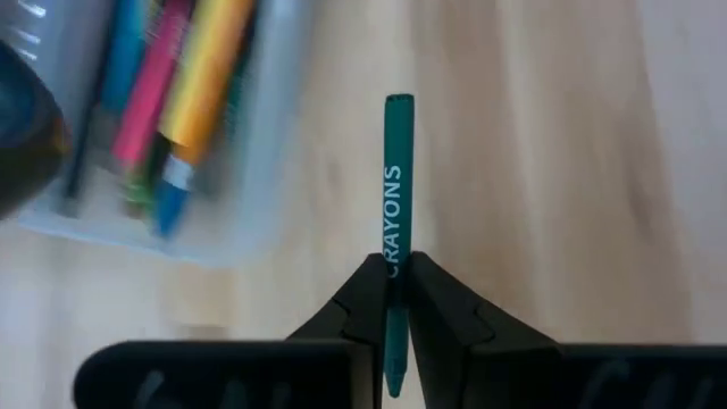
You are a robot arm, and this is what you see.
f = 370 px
Q: How far away from the viewer does the spot at [302, 159] sit?
A: 0.161 m
Q: Given the green crayon located at [397, 181] and the spot at [506, 369], return the one farther from the camera.
A: the green crayon located at [397, 181]
Q: How far away from the viewer does the spot at [134, 290] sit?
A: 0.185 m
Q: Is it the spot at [600, 259] or the spot at [115, 260] that's farther from the camera?
A: the spot at [115, 260]
Q: Can you tell how far the spot at [255, 195] is from the camera?
A: 0.167 m
Q: Give me the range from the camera to the spot at [273, 186].
A: 0.164 m
